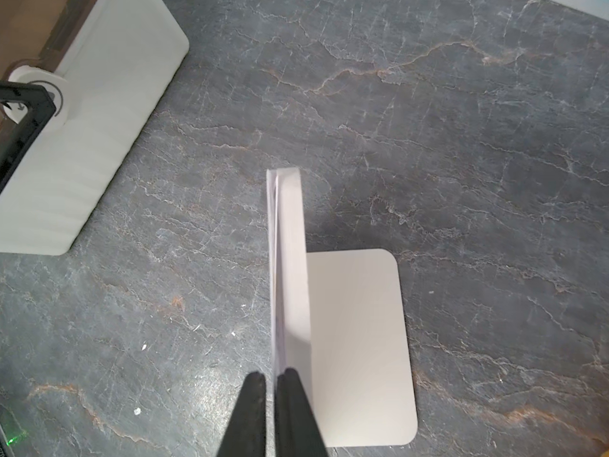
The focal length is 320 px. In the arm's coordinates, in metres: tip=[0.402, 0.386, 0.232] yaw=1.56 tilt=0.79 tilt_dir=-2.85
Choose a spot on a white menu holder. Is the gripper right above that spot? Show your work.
White menu holder: at (363, 334)
Spot straight below the gripper: (340, 343)
Gap right in the picture ≈ 0.021 m
Gap up in the picture ≈ 0.008 m
Picture right, in the arm's axes = (cos(yaw), sin(yaw)) = (cos(1.56), sin(1.56)) = (0.011, 1.000)
Picture up, in the arm's axes = (-sin(yaw), cos(yaw)) = (-1.000, 0.011)
Move = gap right * picture right + gap up * picture up = 0.021 * (0.011, 1.000) + 0.008 * (-1.000, 0.011) = (-0.008, 0.021) m
Goal = tip + move = (0.402, 0.386) + (-0.008, 0.021) = (0.394, 0.407) m
Distance to move = sqrt((-0.008)^2 + 0.021^2) = 0.022 m
Lined up (within 0.02 m)? 0.022 >= 0.02, so no
